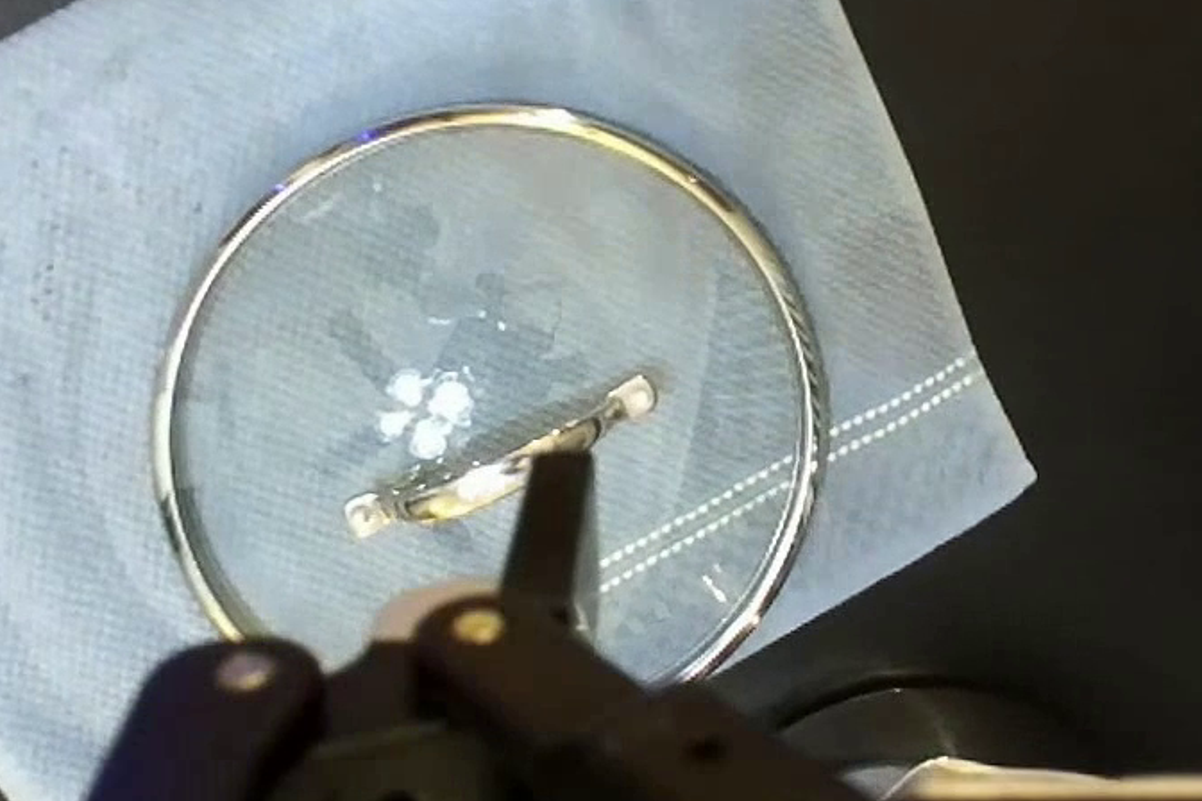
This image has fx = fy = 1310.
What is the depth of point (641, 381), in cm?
51.6
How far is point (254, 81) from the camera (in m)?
0.48
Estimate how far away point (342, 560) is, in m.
0.51
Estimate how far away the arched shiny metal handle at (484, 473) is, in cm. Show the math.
Physical size ≈ 12.8 cm
Endpoints: (351, 532), (654, 400)
Size in the image = √((654 - 351)² + (532 - 400)²) = 331 px
Distance from the camera = focal length × physical size / size in the image = 1310 × 12.8 / 331 = 50.7 cm
